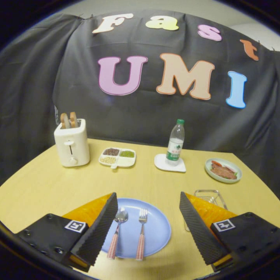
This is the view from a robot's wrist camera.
Looking at this photo, what's the depth of the spoon at (x=116, y=232)? Reply in plain English.
From where the picture was taken, the spoon at (x=116, y=232) is about 20.8 cm away.
Is the spot at (x=251, y=175) less than 82 cm from the camera? (Y/N)
Y
How much distance separates the camera from the blue plate at (x=155, y=229)? Reply in plain English.
The image puts the blue plate at (x=155, y=229) at a depth of 22.3 cm.
